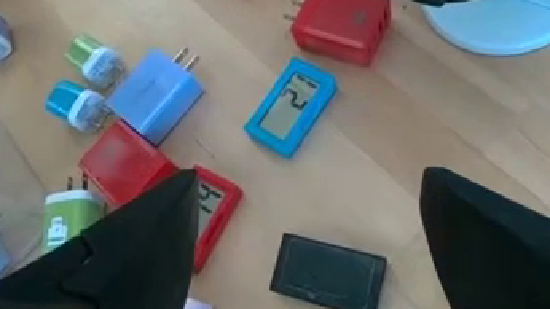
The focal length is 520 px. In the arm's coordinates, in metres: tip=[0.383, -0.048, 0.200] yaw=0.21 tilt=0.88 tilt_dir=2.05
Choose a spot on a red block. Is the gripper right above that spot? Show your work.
Red block: pixel (341, 21)
Where the gripper would land: (401, 304)
Gap right in the image ≈ -0.016 m
Gap up in the image ≈ 0.178 m
Image right, in the arm's axes = (cos(yaw), sin(yaw)) = (cos(0.21), sin(0.21)) = (0.978, 0.208)
Image up, in the arm's axes = (-sin(yaw), cos(yaw)) = (-0.208, 0.978)
Move = gap right × image right + gap up × image up = -0.016 × (0.978, 0.208) + 0.178 × (-0.208, 0.978) = (-0.053, 0.171) m
Goal = tip + move = (0.383, -0.048) + (-0.053, 0.171) = (0.330, 0.123) m
Distance to move = √((-0.053)² + 0.171²) = 0.179 m
Lined up (within 0.02 m)? 0.179 ≥ 0.02, so no
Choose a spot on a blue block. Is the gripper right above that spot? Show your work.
Blue block: pixel (158, 93)
Where the gripper would land: (401, 304)
Gap right in the image ≈ -0.150 m
Gap up in the image ≈ 0.144 m
Image right, in the arm's axes = (cos(yaw), sin(yaw)) = (cos(0.21), sin(0.21)) = (0.978, 0.208)
Image up, in the arm's axes = (-sin(yaw), cos(yaw)) = (-0.208, 0.978)
Move = gap right × image right + gap up × image up = -0.150 × (0.978, 0.208) + 0.144 × (-0.208, 0.978) = (-0.177, 0.110) m
Goal = tip + move = (0.383, -0.048) + (-0.177, 0.110) = (0.206, 0.062) m
Distance to move = √((-0.177)² + 0.110²) = 0.208 m
Lined up (within 0.02 m)? 0.208 ≥ 0.02, so no
